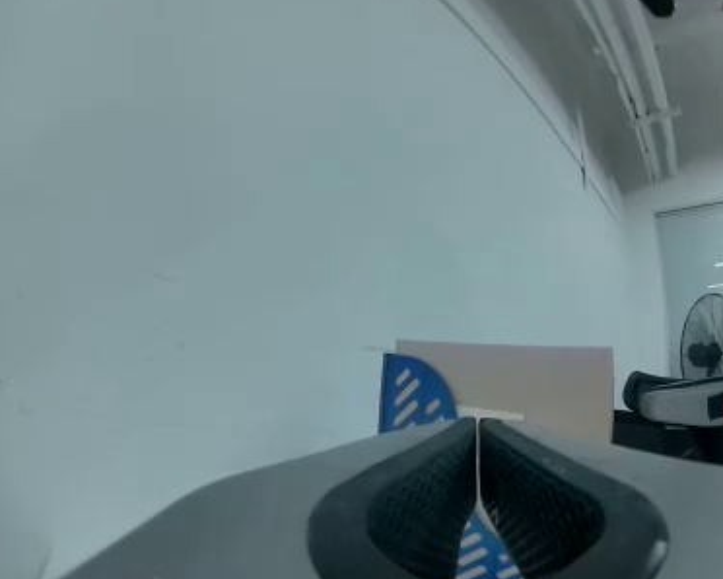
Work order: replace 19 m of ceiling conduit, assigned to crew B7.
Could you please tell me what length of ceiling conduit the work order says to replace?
19 m

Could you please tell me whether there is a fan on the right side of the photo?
Yes, there is.

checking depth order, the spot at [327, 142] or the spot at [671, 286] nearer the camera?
the spot at [327, 142]

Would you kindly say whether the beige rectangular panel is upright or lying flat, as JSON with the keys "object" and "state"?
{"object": "beige rectangular panel", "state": "upright"}

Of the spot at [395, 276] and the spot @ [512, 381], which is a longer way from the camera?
the spot at [395, 276]

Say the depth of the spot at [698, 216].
~138.8 centimeters

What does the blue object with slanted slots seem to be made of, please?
Plastic, it seems

